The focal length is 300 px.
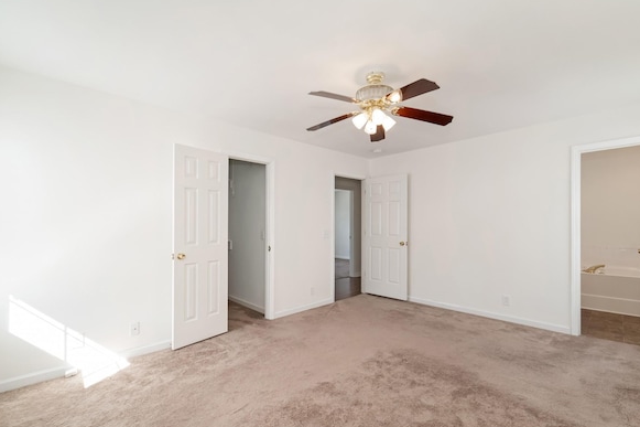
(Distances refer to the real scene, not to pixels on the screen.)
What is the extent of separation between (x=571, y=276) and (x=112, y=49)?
493 cm

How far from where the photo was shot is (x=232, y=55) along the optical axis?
2.20 meters

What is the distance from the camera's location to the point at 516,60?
2.18 m

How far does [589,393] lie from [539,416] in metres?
0.64

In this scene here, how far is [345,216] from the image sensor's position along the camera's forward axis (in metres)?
10.2

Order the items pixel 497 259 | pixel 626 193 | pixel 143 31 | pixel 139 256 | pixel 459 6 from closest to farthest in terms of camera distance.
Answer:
pixel 459 6
pixel 143 31
pixel 139 256
pixel 497 259
pixel 626 193

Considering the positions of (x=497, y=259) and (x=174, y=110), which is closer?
(x=174, y=110)

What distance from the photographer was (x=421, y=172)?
4.85 m

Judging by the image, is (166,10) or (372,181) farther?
(372,181)

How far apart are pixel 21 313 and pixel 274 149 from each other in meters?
2.98

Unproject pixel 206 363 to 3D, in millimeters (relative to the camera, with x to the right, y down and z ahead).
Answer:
(-1059, 1407, 2808)

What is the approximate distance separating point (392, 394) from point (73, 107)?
3603 mm

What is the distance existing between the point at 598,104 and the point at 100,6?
4.28m

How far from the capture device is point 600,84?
2.57 meters

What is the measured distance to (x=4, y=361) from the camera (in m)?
2.38

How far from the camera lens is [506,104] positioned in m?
3.01

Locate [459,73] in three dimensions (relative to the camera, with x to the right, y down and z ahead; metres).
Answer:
(1.11, -1.10, 2.37)

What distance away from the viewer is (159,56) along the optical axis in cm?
224

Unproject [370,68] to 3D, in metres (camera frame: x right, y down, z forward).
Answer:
(0.39, -1.10, 2.30)

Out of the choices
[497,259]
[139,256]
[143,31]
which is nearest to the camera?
[143,31]

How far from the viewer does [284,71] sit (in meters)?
2.39

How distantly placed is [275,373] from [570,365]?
2.67 metres

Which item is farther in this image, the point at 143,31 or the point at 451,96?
the point at 451,96
